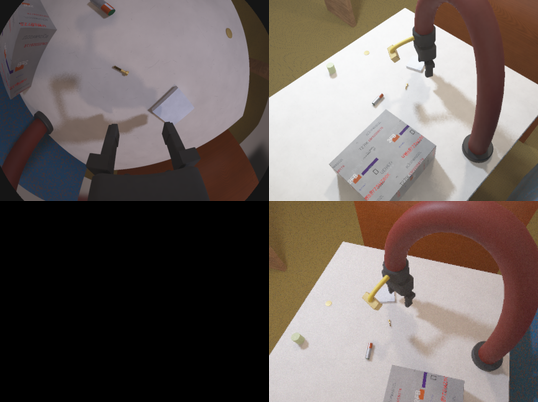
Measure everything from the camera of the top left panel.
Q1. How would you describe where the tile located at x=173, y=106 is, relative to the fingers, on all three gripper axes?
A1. Right: 0.059 m, up: 0.022 m, forward: 0.030 m

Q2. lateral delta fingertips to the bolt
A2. Left: 0.028 m

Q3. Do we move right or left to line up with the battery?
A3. Left

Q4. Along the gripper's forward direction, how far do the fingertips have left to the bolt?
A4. Around 0.035 m

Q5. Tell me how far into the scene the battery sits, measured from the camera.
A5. Around 0.076 m

